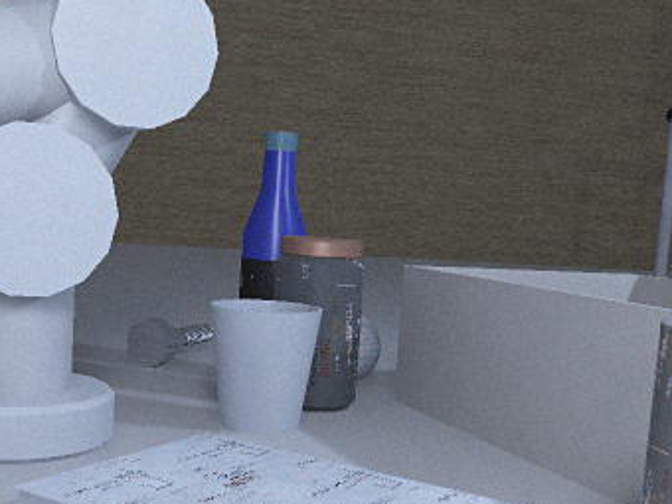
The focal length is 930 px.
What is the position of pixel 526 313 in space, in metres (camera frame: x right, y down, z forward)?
(0.133, 0.043, 0.658)

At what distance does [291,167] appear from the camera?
858 mm

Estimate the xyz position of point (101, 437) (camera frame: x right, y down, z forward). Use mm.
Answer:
(-151, 120, 590)

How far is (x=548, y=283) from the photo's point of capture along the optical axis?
876 millimetres

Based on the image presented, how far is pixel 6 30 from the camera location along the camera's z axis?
0.54m

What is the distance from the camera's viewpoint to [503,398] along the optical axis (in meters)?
0.68

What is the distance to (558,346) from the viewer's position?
0.62 meters

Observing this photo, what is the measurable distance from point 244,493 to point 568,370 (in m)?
0.25

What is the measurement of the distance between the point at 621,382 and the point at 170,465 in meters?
0.27

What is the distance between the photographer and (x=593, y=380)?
1.943 feet

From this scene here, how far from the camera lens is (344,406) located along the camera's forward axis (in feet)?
2.49

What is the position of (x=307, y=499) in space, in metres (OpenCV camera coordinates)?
(-0.015, 0.127, 0.473)

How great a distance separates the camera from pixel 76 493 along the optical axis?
453mm

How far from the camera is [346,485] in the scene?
50.2 centimetres
